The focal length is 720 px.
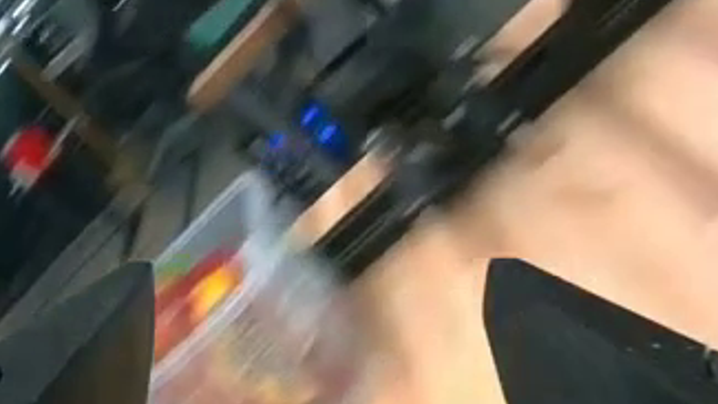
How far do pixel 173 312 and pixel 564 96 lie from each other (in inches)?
14.56

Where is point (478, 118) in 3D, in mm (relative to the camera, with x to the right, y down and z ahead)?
(99, -73, 630)

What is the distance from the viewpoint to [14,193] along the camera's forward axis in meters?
4.487

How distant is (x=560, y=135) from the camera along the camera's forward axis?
1.953ft

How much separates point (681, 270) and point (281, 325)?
258 millimetres

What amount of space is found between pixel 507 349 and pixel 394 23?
0.532 meters

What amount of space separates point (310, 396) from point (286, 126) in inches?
60.30

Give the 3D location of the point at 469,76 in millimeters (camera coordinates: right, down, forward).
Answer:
(96, -114, 657)

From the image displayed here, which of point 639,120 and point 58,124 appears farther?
point 58,124

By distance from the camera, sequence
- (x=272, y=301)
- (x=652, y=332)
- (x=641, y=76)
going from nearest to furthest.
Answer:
(x=652, y=332), (x=272, y=301), (x=641, y=76)

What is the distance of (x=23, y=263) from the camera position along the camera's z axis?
4.675m

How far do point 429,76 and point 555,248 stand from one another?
0.188 meters

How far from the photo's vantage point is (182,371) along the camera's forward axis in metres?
0.499

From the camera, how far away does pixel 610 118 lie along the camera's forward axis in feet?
1.848

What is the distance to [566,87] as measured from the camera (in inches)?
24.69

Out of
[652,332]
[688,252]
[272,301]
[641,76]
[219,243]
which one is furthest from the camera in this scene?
[219,243]

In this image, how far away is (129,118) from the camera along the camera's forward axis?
4.489 m

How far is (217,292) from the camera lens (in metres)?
0.501

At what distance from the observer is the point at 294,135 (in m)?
2.027

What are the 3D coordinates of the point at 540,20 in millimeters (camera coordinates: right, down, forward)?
(178, -182, 736)

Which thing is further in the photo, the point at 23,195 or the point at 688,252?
the point at 23,195

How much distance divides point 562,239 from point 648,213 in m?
0.062

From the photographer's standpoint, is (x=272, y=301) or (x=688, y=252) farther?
(x=272, y=301)
